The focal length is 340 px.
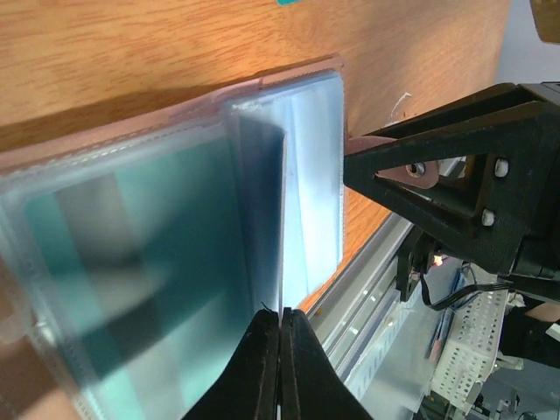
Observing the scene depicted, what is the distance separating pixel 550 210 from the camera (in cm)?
12.3

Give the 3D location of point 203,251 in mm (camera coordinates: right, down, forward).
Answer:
(-21, 13, 99)

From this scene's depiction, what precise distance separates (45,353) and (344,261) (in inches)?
6.73

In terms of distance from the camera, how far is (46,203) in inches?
2.49

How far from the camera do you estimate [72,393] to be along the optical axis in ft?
0.262

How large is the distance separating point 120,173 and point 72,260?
2.0cm

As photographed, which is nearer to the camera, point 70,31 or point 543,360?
point 70,31

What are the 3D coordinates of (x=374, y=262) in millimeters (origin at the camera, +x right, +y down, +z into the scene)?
(78, 44, 274)

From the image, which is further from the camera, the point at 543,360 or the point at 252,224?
the point at 543,360

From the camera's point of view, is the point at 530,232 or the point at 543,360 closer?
the point at 530,232

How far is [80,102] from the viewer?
0.075m

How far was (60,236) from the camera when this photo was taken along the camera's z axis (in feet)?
0.218

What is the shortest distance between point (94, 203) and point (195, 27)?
0.055 metres

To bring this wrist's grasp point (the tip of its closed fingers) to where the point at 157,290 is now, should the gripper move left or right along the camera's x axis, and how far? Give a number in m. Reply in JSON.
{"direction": "left", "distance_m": 0.032}

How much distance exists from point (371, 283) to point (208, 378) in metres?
0.180

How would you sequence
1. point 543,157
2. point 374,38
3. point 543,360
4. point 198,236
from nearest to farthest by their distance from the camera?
point 198,236 → point 543,157 → point 374,38 → point 543,360

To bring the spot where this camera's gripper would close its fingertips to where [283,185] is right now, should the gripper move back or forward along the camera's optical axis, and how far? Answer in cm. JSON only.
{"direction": "forward", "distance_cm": 1.9}

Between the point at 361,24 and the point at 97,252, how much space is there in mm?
153

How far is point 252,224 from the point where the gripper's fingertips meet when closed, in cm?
3.3

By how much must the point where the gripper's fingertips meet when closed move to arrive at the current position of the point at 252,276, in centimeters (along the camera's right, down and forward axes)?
(-0.9, -1.0, 2.2)

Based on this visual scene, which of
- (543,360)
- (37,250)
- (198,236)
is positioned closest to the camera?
(37,250)

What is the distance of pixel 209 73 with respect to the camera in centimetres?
10.0

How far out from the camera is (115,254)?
0.077 meters

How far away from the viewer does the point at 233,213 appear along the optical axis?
105mm

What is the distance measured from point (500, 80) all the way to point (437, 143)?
523 mm

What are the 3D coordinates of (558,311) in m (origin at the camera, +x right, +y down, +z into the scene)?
(0.888, 0.330, 1.072)

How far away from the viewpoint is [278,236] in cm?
12.1
